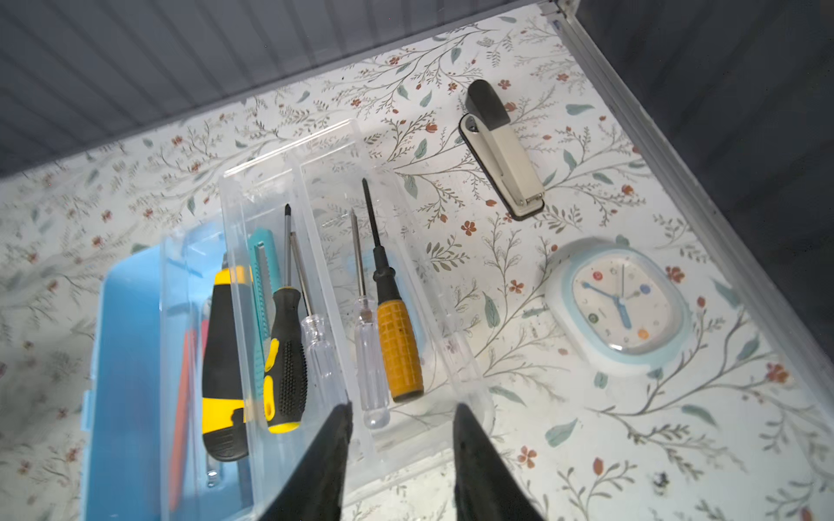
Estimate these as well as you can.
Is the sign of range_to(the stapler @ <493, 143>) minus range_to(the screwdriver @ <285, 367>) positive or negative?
Positive
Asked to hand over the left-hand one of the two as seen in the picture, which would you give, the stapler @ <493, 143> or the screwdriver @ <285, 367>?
The screwdriver
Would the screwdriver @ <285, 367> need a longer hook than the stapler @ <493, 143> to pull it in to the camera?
No
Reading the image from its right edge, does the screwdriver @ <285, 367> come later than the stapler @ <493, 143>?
Yes
